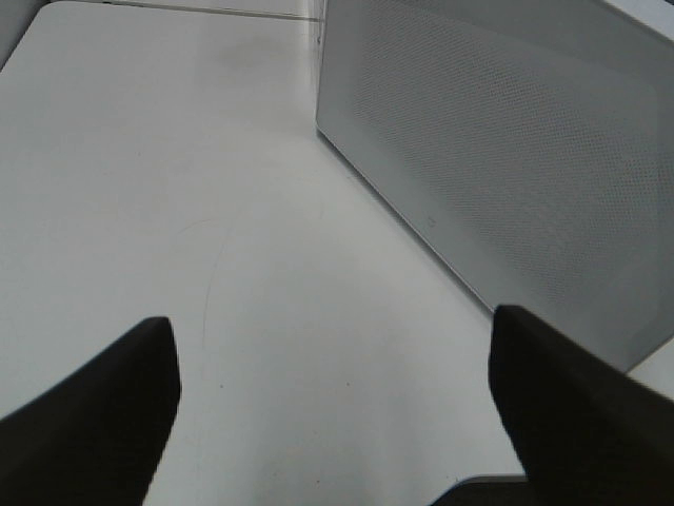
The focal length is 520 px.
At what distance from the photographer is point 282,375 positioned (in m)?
0.371

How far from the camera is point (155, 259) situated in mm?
427

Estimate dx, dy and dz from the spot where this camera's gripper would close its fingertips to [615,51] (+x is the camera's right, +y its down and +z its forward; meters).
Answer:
(0.131, -0.115, 0.124)

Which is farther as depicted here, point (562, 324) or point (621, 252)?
point (562, 324)

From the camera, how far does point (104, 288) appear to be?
0.406 metres

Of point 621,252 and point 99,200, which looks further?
point 99,200

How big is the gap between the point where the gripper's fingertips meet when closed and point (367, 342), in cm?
27.8

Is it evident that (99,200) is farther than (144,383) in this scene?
Yes

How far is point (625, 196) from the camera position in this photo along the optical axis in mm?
268

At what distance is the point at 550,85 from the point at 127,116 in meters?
0.418

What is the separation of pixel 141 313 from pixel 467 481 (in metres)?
0.257

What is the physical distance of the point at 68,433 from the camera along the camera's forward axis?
7.6cm

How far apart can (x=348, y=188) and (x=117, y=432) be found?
16.25 inches

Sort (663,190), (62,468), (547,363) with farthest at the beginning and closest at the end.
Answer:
(663,190) → (547,363) → (62,468)

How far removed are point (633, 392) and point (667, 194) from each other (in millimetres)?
205

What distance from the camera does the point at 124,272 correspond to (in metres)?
0.416

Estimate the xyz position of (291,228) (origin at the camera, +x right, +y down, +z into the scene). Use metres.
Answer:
(-0.039, -0.002, 0.459)

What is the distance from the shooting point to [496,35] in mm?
300

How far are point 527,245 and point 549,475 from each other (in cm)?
26.3

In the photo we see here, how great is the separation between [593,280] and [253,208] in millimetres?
283

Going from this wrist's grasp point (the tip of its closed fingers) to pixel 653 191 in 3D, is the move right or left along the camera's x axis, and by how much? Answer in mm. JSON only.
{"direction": "right", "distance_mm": 155}

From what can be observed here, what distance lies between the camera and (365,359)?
1.259 feet

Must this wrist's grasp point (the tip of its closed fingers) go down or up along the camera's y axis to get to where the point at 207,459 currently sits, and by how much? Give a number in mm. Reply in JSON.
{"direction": "down", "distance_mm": 113}

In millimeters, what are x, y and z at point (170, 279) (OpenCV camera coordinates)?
(-131, 40, 415)

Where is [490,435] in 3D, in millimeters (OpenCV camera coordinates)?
(105, 140, 355)

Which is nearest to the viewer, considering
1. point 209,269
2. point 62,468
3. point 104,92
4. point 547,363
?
point 62,468

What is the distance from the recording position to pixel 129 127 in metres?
0.527
